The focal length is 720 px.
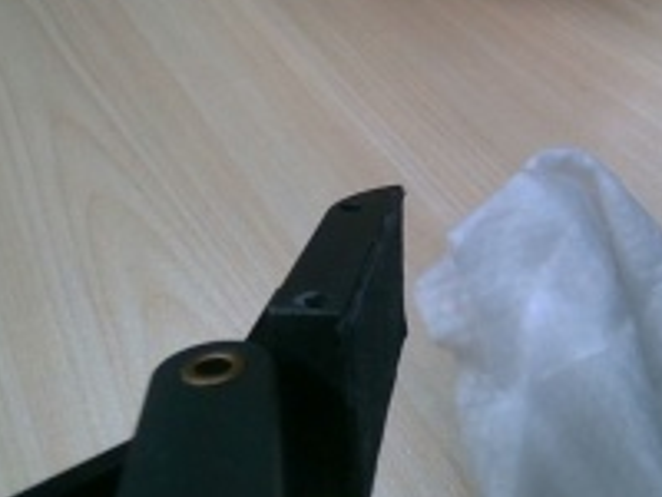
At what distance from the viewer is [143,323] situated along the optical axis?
19.3cm

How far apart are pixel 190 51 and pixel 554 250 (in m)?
0.15

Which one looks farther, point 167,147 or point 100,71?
point 100,71

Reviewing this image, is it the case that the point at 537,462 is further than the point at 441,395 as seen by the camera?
No

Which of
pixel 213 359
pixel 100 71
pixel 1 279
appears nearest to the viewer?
pixel 213 359

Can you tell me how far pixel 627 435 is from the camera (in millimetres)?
123

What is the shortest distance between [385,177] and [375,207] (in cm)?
9.6

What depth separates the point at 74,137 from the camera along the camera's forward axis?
0.24 metres

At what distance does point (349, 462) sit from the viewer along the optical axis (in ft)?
0.26

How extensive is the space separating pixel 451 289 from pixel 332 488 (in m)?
0.07

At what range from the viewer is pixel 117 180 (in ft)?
0.73

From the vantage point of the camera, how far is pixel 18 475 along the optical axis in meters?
0.18

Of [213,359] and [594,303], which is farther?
[594,303]

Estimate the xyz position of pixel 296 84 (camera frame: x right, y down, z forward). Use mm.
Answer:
(-10, -50, 221)

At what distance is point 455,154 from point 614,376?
0.269 feet

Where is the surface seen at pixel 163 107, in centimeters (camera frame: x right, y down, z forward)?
(-5.0, -4.4, 23.2)

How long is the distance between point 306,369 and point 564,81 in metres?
0.14

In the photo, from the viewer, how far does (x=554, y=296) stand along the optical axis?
13.4 cm

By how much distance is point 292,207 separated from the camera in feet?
0.65

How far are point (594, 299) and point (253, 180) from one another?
0.11m

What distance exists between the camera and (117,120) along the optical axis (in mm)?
235

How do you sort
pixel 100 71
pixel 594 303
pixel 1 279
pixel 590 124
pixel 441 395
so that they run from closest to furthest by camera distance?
1. pixel 594 303
2. pixel 441 395
3. pixel 590 124
4. pixel 1 279
5. pixel 100 71

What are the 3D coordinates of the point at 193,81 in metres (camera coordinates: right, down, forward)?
(-0.042, -0.053, 0.234)
